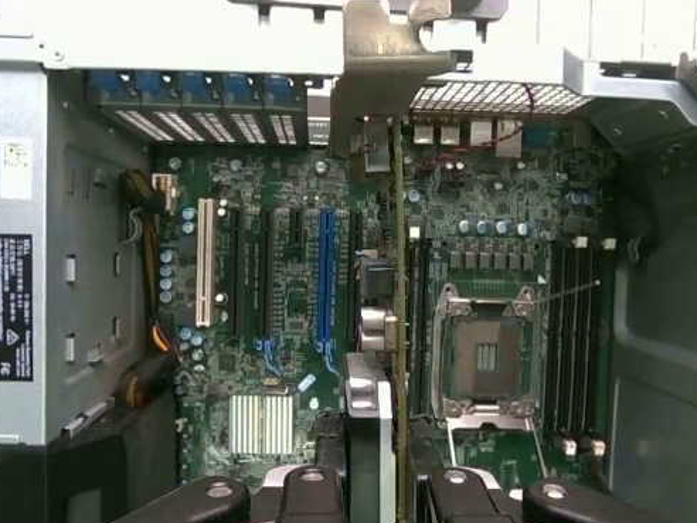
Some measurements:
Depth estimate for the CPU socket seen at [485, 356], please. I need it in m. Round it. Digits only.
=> 0.39
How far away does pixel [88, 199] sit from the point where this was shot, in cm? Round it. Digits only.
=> 28
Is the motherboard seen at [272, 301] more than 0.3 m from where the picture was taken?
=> yes
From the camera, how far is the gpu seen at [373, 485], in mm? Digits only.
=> 131
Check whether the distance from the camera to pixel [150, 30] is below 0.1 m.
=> no
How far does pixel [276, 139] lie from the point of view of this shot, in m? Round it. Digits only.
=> 0.36
